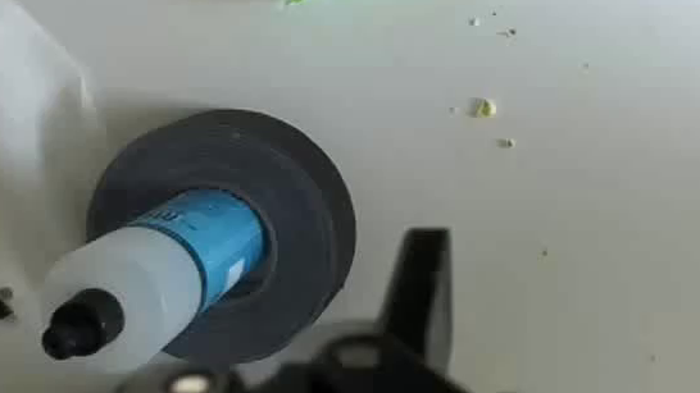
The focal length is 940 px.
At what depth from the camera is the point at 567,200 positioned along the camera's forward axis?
589 millimetres

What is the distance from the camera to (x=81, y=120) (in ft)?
2.163

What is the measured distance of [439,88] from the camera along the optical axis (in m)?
0.595

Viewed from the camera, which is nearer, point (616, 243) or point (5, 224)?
point (616, 243)

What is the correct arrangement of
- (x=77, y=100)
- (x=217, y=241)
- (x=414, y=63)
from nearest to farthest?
(x=217, y=241) < (x=414, y=63) < (x=77, y=100)

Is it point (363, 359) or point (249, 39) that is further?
point (249, 39)

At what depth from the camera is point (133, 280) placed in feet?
1.561

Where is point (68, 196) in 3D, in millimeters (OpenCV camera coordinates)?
(-182, -1, 670)

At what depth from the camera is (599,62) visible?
563 millimetres

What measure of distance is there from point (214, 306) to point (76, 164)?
5.52 inches

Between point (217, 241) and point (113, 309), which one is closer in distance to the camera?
point (113, 309)

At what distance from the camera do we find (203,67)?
63.3 cm

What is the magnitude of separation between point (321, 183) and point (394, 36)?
103 millimetres

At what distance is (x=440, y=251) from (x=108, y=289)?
348 millimetres

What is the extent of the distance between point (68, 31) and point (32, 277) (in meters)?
0.168

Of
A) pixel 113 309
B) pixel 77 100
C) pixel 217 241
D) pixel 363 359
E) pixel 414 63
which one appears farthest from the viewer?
pixel 77 100

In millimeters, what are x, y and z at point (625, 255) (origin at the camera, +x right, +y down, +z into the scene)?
(176, 38, 586)

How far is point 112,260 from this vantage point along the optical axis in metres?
0.482

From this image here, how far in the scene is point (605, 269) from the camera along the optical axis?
0.592m

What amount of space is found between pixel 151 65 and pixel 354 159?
14.5 cm

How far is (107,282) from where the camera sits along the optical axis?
0.474 metres

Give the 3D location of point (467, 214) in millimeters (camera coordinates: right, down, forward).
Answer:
(77, 12, 609)

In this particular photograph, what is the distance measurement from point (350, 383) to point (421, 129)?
1.635 ft
